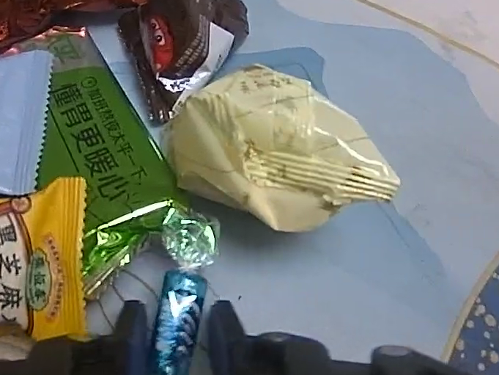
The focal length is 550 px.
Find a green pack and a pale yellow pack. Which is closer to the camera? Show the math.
Green pack: at (102, 134), depth: about 18.9 cm
Pale yellow pack: at (278, 149), depth: about 14.8 cm
Depths: 14.8 < 18.9
Closer: pale yellow pack
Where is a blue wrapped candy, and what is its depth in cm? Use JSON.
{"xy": [179, 321], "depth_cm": 13.5}
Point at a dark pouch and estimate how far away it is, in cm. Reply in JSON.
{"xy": [182, 31], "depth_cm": 20.1}
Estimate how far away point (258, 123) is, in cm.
14.9
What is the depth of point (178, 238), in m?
0.167
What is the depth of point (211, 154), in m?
0.151
